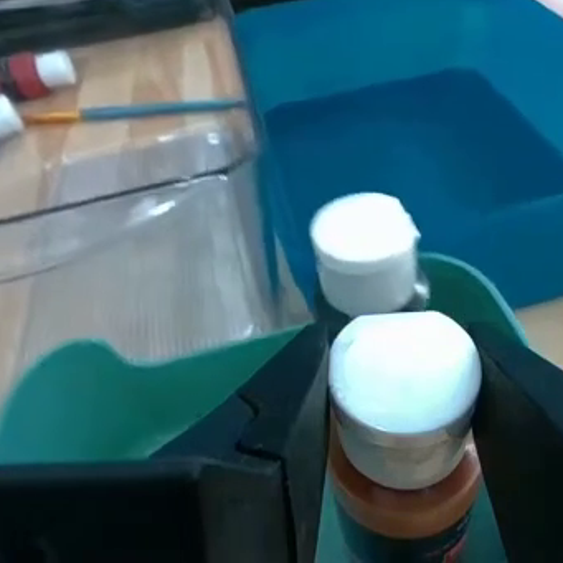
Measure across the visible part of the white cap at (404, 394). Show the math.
Physical size ~ 3.2 cm
Edge pixels: (404, 312), (404, 489)
Apparent size = 489 - 312 = 177 px
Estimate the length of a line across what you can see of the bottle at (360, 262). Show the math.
Physical size ~ 2.6 cm
Edge pixels: (317, 271), (417, 251)
Apparent size = sqrt((417 - 317)**2 + (271 - 251)**2) = 102 px
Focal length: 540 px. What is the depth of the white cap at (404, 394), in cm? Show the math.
Distance = focal length * physical size / apparent size = 540 * 3.2 / 177 = 9.8 cm
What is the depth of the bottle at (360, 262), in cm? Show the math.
Distance = focal length * physical size / apparent size = 540 * 2.6 / 102 = 13.8 cm
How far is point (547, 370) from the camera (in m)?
0.082
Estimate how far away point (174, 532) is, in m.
0.035
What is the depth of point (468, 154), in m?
0.330
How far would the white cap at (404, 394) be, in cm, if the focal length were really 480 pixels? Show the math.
Distance = focal length * physical size / apparent size = 480 * 3.2 / 177 = 8.7 cm
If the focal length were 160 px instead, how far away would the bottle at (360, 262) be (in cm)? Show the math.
Distance = focal length * physical size / apparent size = 160 * 2.6 / 102 = 4.1 cm
